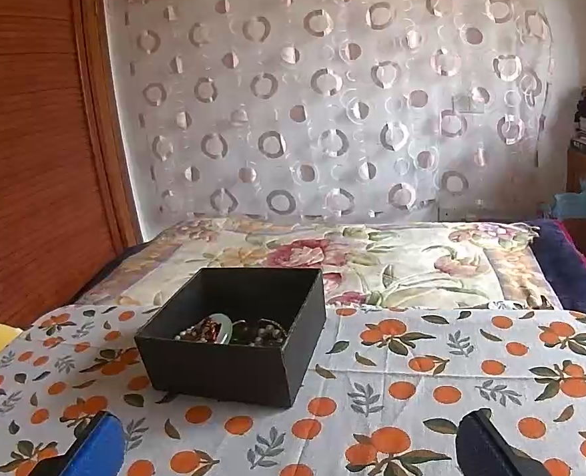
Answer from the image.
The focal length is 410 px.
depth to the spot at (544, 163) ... 1.88 m.
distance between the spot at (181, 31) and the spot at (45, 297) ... 1.67 m.
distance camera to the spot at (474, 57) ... 1.80 m.
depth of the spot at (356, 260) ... 1.20 m.
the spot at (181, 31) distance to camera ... 2.04 m.
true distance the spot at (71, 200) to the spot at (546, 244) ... 1.53 m.
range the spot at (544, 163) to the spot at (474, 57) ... 0.66 m.
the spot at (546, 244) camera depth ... 1.15 m.
